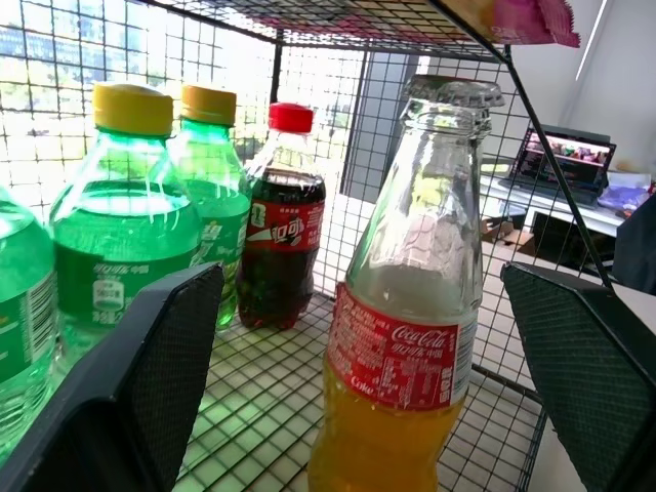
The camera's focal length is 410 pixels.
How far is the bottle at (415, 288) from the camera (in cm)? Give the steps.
Real span: about 5.2 cm
Endpoints: (344, 278), (481, 299)
Apparent span = sqrt((481 - 344)^2 + (299 - 278)^2) = 139 px
Depth = focal length * real span / apparent span = 410 * 5.2 / 139 = 15.3 cm
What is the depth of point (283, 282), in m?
0.293
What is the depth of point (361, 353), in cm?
14.9
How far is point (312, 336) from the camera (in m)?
0.310
